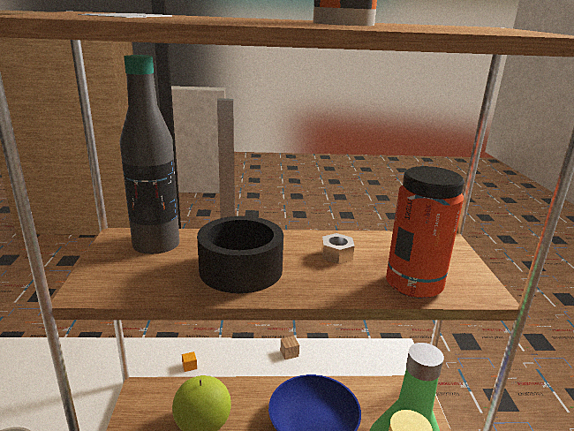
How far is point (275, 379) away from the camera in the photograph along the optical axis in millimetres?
758

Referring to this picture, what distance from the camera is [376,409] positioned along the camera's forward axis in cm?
70.9

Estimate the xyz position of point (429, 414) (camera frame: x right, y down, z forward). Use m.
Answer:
(0.130, 0.183, 0.420)

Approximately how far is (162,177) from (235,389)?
15.02 inches

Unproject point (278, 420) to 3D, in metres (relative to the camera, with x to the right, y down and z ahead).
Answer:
(-0.012, 0.298, 0.665)

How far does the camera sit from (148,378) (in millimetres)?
749

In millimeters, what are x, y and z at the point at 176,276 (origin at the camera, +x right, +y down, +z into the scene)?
(-128, 71, 531)

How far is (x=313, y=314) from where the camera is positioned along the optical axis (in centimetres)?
48.7

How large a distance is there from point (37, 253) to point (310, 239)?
0.328 metres

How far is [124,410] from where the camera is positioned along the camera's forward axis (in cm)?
69.0

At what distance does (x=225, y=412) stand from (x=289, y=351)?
0.662 ft

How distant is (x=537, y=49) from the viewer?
384 millimetres

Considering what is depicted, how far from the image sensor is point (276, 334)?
7.606 feet

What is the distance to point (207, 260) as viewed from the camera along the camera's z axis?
50.1 centimetres

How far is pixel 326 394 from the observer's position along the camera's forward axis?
716 millimetres

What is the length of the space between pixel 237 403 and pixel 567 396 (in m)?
1.906
